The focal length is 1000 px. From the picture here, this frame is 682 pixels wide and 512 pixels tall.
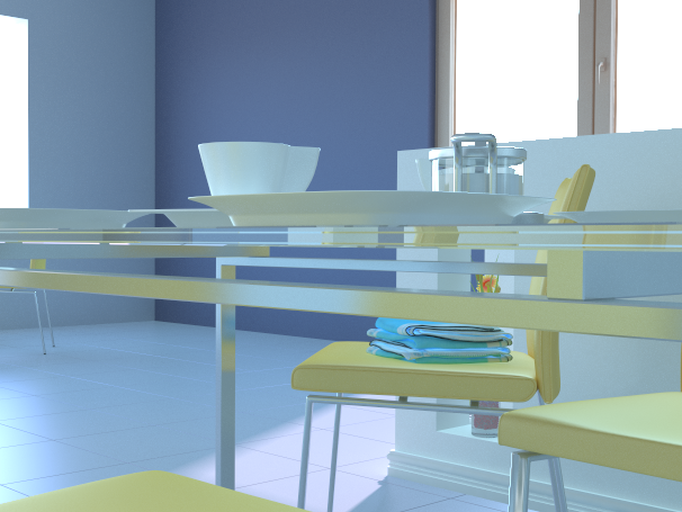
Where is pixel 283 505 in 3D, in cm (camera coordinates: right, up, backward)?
(-4, -19, -76)

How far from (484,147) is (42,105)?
5.90 metres

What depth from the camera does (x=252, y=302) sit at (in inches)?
25.6

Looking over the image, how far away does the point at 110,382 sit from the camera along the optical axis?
4.00 meters

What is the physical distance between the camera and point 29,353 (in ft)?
16.2

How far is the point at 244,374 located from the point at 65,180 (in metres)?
2.80

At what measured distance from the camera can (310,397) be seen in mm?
1606

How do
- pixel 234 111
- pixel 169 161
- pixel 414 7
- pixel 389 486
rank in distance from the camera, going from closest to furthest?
pixel 389 486 < pixel 414 7 < pixel 234 111 < pixel 169 161

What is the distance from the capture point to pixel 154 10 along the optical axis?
697 centimetres

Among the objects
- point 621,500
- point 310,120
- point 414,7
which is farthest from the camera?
point 310,120

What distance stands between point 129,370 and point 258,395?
2.94 ft

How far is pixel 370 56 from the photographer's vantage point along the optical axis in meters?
5.52

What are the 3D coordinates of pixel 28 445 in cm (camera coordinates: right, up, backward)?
(-88, -53, -276)

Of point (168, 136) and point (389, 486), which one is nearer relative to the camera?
point (389, 486)

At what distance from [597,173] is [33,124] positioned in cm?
497

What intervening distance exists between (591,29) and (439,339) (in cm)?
333

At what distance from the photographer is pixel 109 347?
5.28 metres

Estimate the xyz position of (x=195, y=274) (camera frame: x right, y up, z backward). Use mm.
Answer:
(-981, -121, -6669)

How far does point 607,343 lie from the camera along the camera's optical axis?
2.06 meters

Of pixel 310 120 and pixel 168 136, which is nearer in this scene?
pixel 310 120

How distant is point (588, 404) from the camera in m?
1.24

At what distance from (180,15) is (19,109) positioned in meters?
1.27

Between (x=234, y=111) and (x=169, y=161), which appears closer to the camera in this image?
(x=234, y=111)
